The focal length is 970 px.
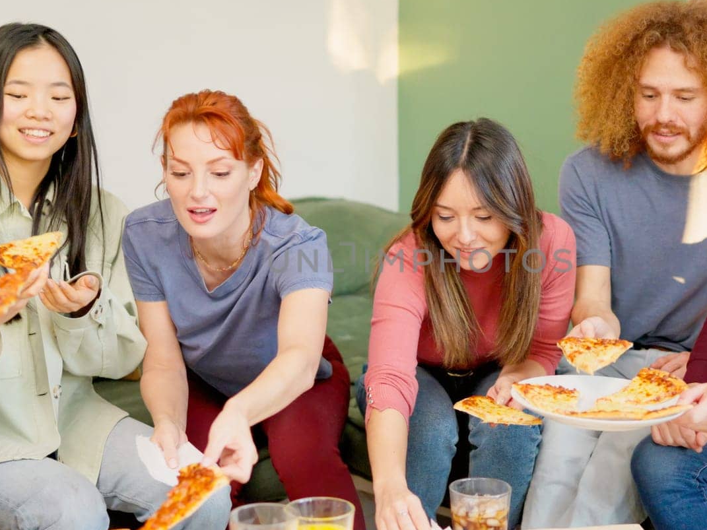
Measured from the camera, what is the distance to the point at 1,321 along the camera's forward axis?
165 cm

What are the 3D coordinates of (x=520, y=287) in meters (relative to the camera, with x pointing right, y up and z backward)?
(0.37, -0.05, -2.11)

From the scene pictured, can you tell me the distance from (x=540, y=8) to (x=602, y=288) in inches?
59.0

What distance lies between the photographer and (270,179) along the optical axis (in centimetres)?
227

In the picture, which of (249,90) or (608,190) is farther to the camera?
(249,90)

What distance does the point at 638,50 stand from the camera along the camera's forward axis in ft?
8.08

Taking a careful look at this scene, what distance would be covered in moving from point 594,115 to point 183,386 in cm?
130

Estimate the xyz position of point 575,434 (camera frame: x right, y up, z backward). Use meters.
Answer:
(0.50, -0.39, -2.18)

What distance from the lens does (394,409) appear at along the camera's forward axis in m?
1.84

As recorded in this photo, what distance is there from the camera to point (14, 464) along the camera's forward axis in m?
1.89

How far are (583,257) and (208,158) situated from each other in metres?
0.99

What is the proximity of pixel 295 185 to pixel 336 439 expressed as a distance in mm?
1774

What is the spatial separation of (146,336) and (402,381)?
0.61m

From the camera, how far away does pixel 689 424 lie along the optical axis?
1.68 metres

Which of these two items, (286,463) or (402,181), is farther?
(402,181)

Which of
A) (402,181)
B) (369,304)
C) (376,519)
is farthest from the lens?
(402,181)

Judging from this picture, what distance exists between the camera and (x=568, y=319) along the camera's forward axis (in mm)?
2223

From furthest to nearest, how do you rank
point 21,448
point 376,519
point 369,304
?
point 369,304, point 21,448, point 376,519

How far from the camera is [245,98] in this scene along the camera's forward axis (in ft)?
11.8

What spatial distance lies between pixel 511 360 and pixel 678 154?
2.33 ft

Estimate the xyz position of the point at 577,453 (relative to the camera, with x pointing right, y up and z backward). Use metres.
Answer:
(0.50, -0.42, -2.15)

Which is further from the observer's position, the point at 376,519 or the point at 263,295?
the point at 263,295

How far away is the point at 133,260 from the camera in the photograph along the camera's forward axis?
2.17 m
